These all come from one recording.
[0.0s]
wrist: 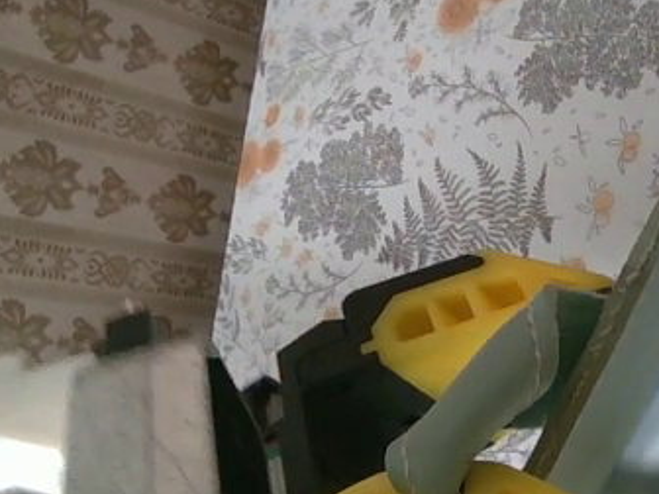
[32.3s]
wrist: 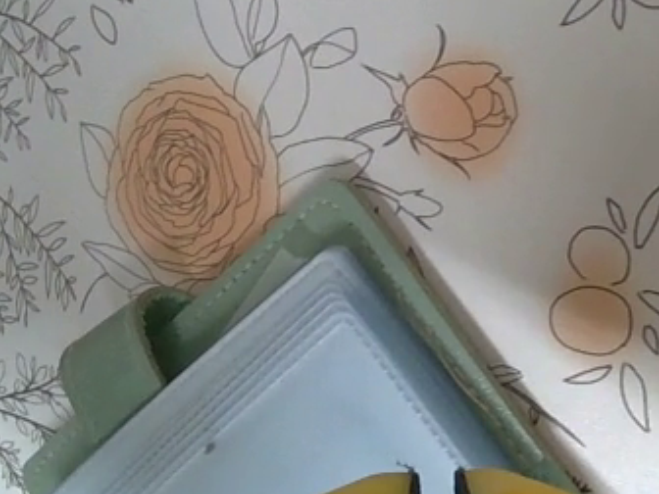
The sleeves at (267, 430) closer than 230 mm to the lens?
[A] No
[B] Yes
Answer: [B] Yes
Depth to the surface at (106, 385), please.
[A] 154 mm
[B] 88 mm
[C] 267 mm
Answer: [A] 154 mm
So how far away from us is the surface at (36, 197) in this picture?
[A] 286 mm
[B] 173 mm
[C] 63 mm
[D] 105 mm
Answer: [B] 173 mm
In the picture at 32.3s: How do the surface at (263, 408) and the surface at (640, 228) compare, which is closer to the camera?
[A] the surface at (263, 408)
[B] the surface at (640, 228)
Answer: [B] the surface at (640, 228)
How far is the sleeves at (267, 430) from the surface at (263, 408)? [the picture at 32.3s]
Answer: 4 mm.
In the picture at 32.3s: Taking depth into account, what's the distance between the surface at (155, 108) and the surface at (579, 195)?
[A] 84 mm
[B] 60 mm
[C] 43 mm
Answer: [A] 84 mm
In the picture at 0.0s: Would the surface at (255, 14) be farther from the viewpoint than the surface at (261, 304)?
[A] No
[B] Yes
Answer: [B] Yes
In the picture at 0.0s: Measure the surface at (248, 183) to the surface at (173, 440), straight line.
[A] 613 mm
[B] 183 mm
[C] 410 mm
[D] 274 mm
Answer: [A] 613 mm
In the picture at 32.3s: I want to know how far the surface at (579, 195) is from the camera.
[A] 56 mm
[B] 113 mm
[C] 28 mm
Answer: [B] 113 mm
